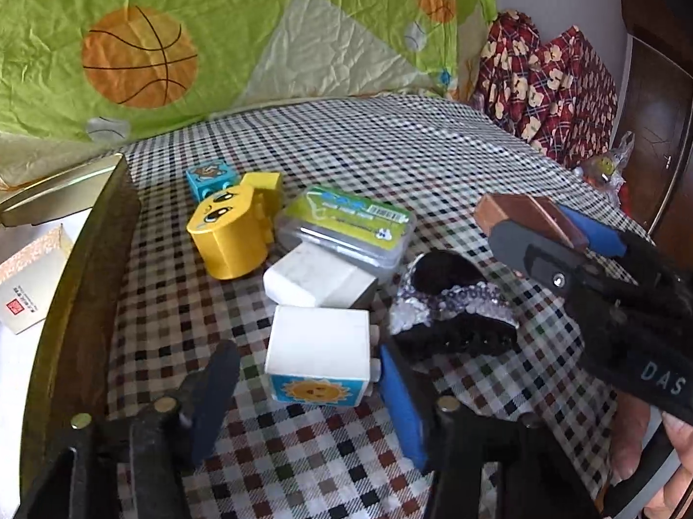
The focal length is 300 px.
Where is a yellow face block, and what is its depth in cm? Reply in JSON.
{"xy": [229, 226], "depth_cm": 14.5}
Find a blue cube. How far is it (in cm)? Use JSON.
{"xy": [207, 178], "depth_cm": 20.5}
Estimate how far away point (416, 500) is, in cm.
8.8
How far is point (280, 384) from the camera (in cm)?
10.7
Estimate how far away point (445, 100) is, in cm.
48.2
